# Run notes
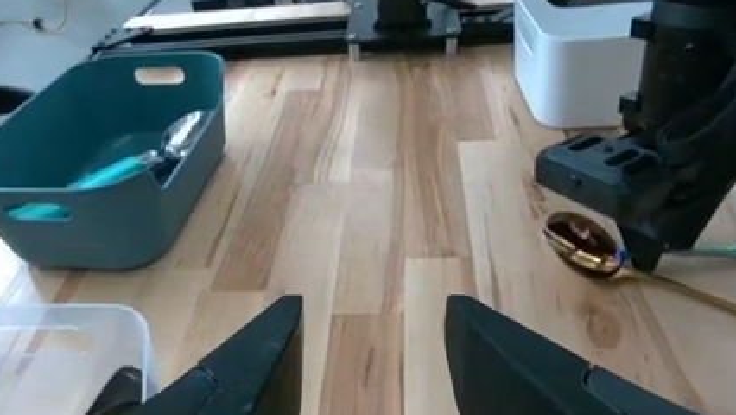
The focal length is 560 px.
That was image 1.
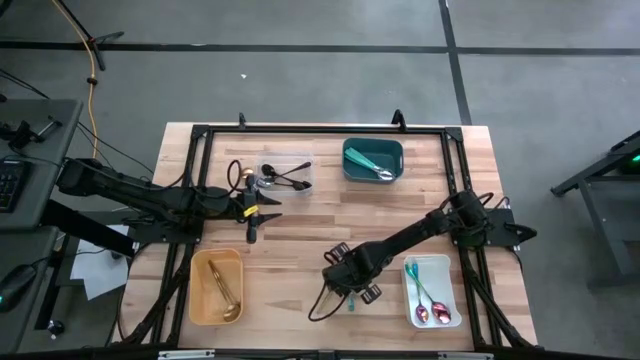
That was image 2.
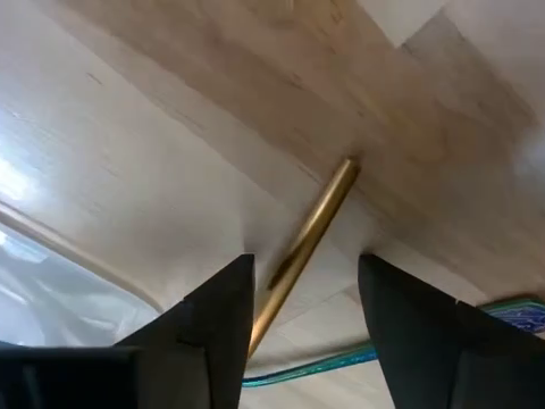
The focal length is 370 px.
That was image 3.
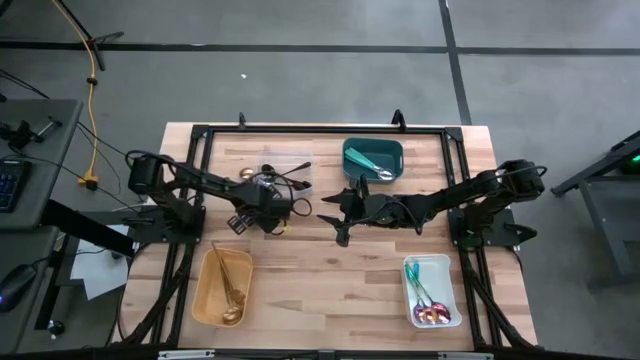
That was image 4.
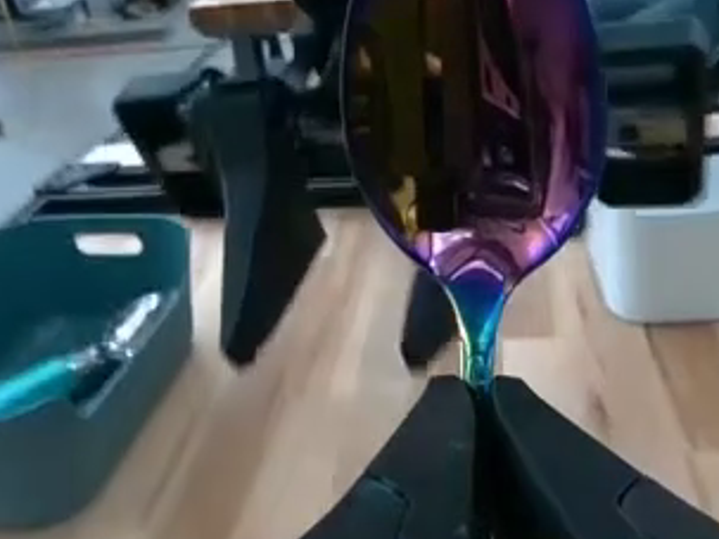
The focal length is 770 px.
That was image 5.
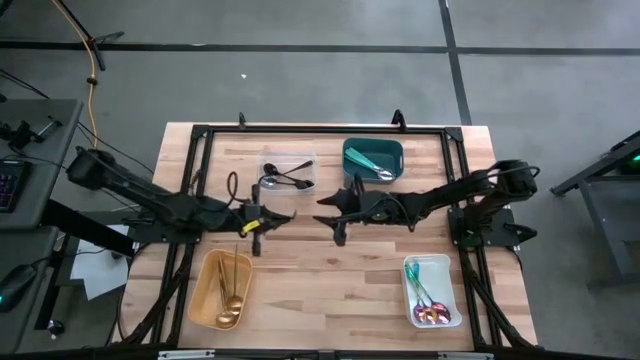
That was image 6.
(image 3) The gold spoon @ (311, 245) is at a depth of 9.8 cm.
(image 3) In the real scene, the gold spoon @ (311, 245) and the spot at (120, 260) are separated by 5.7 cm, point to point.
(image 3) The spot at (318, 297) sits 11.1 cm from the camera.
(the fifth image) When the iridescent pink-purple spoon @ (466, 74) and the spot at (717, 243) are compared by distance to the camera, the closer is the iridescent pink-purple spoon @ (466, 74).
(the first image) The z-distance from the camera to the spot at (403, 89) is 56.8 cm.
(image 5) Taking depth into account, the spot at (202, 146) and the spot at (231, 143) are 1.8 cm apart.
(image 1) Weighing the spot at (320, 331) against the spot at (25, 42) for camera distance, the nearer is the spot at (320, 331).
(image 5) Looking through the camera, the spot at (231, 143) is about 23.2 cm away.
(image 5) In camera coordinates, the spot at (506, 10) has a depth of 10.3 cm.
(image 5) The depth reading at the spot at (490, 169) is 10.9 cm.
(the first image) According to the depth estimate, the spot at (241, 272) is 37.2 cm from the camera.
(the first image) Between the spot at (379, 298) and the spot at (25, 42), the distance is 379.8 cm.
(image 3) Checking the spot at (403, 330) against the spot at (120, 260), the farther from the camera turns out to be the spot at (120, 260).
